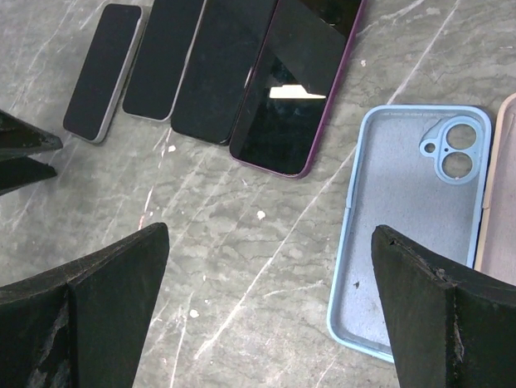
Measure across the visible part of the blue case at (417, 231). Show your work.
True size ≈ 7.7 cm
Edges: (344, 219), (476, 242)
Size in pixels = √((476 − 344)² + (242 − 219)²) = 134 px
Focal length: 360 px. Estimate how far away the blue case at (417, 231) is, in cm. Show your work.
Depth = focal length × true size / size in pixels = 360 × 7.7 / 134 = 20.7 cm
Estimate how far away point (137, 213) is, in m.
0.33
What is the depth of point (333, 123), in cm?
25.6
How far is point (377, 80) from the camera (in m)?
0.25
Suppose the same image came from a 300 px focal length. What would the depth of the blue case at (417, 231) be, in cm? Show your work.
Depth = focal length × true size / size in pixels = 300 × 7.7 / 134 = 17.2 cm
